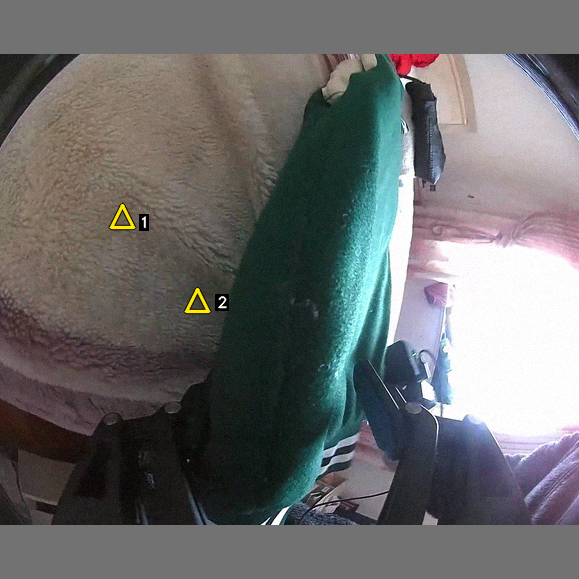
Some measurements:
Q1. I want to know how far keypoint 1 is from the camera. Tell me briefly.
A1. 8.3 centimetres from the camera.

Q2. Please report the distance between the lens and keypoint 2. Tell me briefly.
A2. About 12.8 centimetres from the camera.

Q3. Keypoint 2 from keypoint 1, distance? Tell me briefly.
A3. 6.6 centimetres or so.

